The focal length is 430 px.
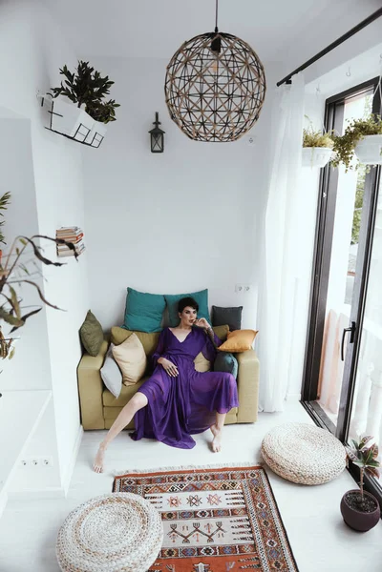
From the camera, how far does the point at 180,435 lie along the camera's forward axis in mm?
3305

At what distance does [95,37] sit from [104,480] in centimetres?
308

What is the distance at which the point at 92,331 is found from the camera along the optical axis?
349cm

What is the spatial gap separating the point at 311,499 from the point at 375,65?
2.75m

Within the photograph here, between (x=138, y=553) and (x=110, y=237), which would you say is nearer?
(x=138, y=553)

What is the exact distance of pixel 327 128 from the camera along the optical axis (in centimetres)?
347

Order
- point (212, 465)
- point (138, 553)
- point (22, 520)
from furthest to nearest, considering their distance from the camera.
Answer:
point (212, 465) → point (22, 520) → point (138, 553)

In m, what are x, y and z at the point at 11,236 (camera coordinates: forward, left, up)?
(2.36, 0.98, 0.27)

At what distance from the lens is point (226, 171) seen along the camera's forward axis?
3.71 metres

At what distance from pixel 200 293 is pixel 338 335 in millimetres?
1218

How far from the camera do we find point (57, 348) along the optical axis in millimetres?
2723

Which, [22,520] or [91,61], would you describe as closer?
[22,520]

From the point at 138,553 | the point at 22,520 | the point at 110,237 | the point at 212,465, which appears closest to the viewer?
the point at 138,553

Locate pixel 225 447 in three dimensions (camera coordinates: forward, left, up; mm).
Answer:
(3281, -265, -1230)

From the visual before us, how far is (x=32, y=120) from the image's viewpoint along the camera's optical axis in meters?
2.27

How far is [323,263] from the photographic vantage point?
363 centimetres

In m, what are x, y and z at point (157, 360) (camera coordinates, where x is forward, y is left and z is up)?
(3.50, 0.28, -0.61)

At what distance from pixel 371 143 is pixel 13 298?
2.10 m

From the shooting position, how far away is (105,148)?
11.8 feet

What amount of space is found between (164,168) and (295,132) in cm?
113

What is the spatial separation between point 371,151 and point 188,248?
183cm

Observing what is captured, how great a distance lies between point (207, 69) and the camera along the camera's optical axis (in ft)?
4.78

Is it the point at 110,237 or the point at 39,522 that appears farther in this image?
the point at 110,237
